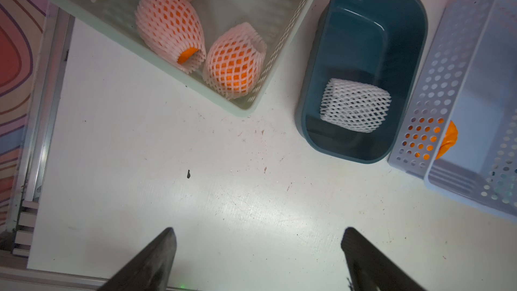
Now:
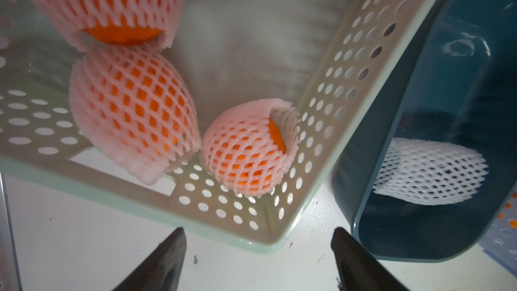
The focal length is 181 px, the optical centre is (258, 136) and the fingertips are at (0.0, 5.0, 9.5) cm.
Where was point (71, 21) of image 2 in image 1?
out of view
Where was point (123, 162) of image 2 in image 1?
[165, 48]
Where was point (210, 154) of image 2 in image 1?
[211, 61]
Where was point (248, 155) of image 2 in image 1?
[237, 53]
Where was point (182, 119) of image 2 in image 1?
[197, 35]
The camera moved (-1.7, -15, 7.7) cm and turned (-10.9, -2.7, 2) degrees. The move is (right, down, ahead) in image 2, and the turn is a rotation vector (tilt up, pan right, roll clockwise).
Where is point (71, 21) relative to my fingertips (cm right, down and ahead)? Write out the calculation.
In image 1: out of view, so can't triangulate
Depth by eye ≈ 9.4 cm
Right of the camera ≈ -9.8 cm
Down from the camera ≈ -5.6 cm
From the fingertips = (right, down, depth) - fingertips = (-9.8, -5.6, 9.4) - (0.0, 5.0, 9.5) = (-9.8, -10.6, -0.1) cm
Between the fingers? no
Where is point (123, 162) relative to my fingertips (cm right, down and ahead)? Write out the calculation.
In image 1: (165, 48)
Lens distortion: small, but non-square pixels can throw off triangulation
Depth by eye ≈ 11.2 cm
Right of the camera = (x - centre x) × depth / focal length = (123 - 258) × 11.2 / 181 = -8.4 cm
Down from the camera = (y - centre y) × depth / focal length = (162 - 136) × 11.2 / 181 = 1.6 cm
From the fingertips = (right, down, depth) - fingertips = (-8.4, 1.6, 11.2) - (0.0, 5.0, 9.5) = (-8.4, -3.4, 1.7) cm
Between the fingers? no
